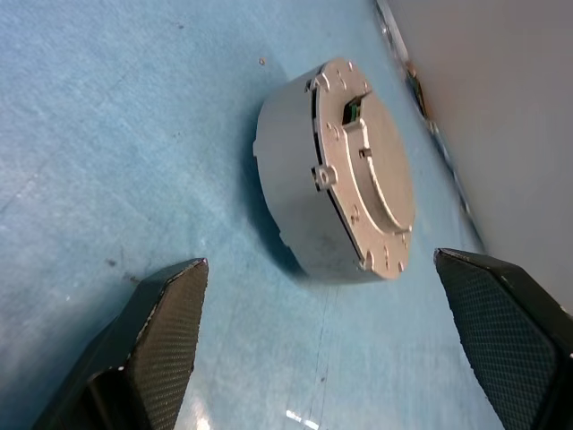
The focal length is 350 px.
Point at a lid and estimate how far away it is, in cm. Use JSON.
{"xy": [367, 171], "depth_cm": 14.0}
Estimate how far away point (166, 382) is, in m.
0.075
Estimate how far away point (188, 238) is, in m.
0.120
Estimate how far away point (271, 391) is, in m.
0.137
